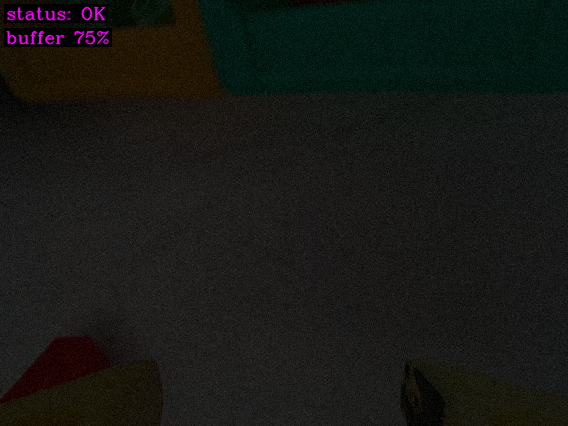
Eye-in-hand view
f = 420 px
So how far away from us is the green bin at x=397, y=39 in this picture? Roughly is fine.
13 cm
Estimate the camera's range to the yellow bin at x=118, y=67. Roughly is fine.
18 cm
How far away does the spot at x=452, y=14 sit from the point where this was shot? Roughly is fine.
13 cm
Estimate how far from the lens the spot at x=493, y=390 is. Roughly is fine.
7 cm
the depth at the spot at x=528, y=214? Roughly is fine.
15 cm
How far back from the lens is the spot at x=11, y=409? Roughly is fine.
7 cm
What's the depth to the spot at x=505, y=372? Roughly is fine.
14 cm
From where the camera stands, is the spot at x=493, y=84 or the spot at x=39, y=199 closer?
the spot at x=493, y=84
